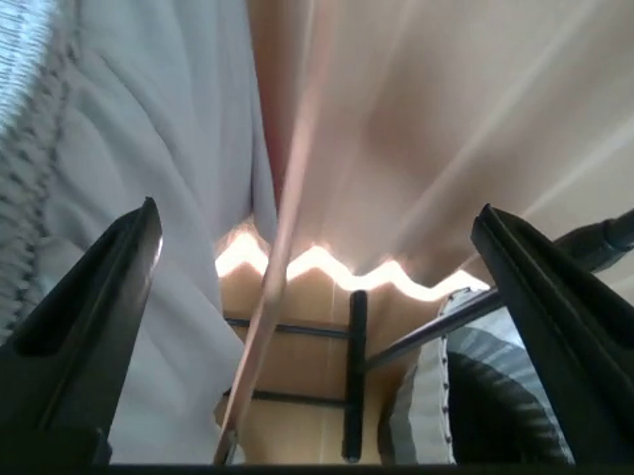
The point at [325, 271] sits 108.6 cm from the camera.
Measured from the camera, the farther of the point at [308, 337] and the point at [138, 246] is the point at [308, 337].
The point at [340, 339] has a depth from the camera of 104.1 cm.
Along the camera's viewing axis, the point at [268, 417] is 96.2 cm out.
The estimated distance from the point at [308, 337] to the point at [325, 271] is 16.9 cm.
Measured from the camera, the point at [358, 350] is 102.0 cm away.
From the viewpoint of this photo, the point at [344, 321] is 105.5 cm away.
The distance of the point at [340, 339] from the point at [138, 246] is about 96.0 cm.
